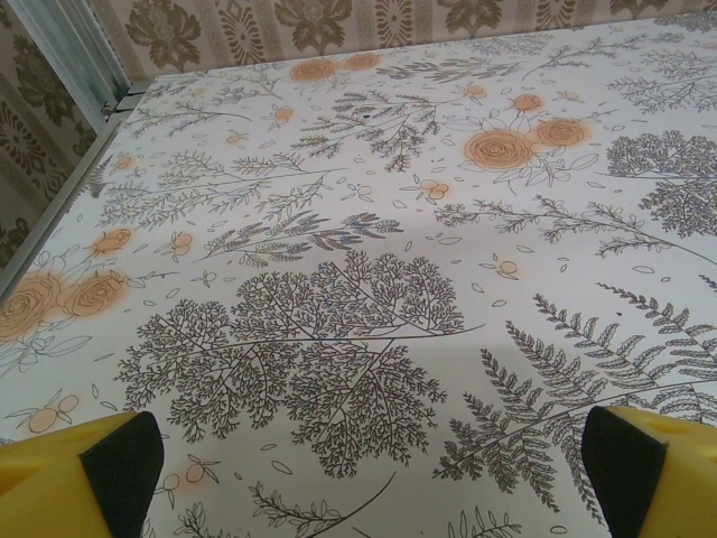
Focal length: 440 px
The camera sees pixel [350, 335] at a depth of 19.4 centimetres.
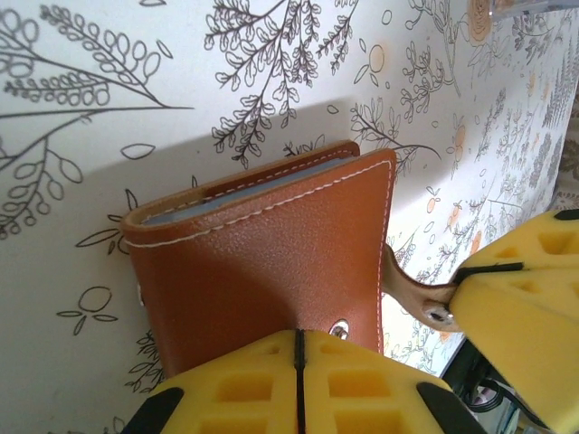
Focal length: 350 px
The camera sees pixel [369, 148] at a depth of 12.8 centimetres.
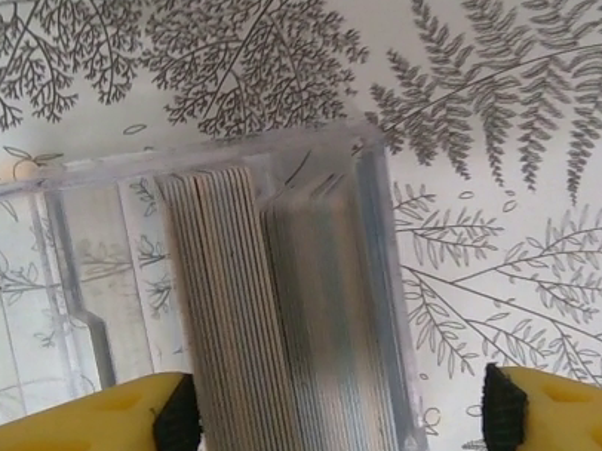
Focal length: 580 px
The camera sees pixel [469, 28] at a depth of 17.8 centimetres.
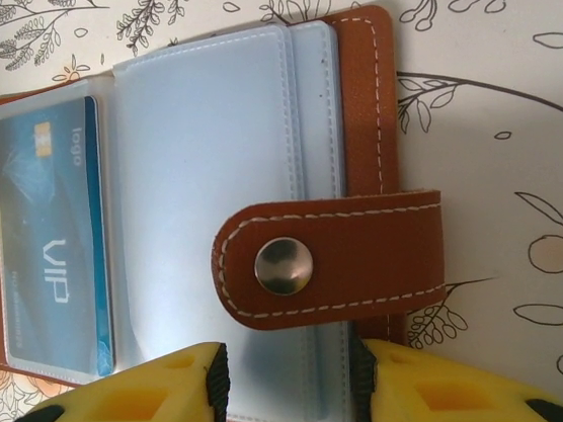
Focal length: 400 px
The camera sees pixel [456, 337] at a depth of 8.7 centimetres.
